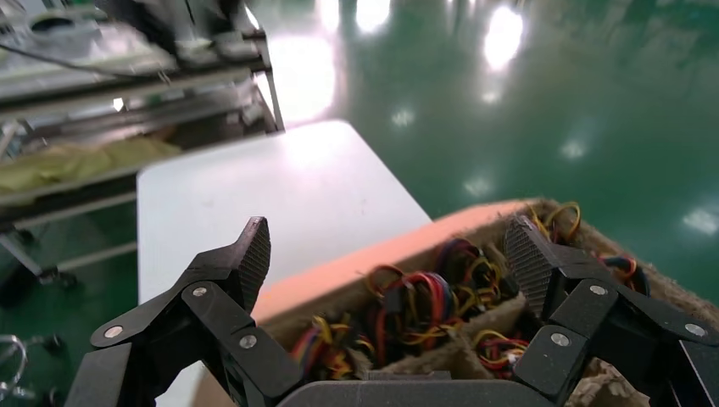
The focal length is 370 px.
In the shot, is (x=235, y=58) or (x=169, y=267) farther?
(x=235, y=58)

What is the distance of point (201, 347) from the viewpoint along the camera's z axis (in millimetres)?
101

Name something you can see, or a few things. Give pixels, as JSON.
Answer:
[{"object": "wire bundles", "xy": [415, 298]}]

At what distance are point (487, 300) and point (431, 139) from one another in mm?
1904

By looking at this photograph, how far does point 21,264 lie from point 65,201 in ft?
1.744

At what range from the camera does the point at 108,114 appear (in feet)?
5.634

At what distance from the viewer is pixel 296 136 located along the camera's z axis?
1.046 metres

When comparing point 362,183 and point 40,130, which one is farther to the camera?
point 40,130

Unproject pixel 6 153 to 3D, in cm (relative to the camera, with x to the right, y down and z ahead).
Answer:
(-141.7, -21.8, 146.1)

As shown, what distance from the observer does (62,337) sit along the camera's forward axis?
134.5cm

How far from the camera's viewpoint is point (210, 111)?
1719mm

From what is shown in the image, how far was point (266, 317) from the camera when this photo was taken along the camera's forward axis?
325mm

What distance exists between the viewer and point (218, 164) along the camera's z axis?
0.963 metres

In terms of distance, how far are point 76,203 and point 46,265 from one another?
53.6 centimetres

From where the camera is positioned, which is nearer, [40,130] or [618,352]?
[618,352]

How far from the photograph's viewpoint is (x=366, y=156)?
0.973 metres

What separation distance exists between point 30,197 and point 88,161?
209 millimetres

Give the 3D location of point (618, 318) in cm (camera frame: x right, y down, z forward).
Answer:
(6.7, 2.9, 9.6)
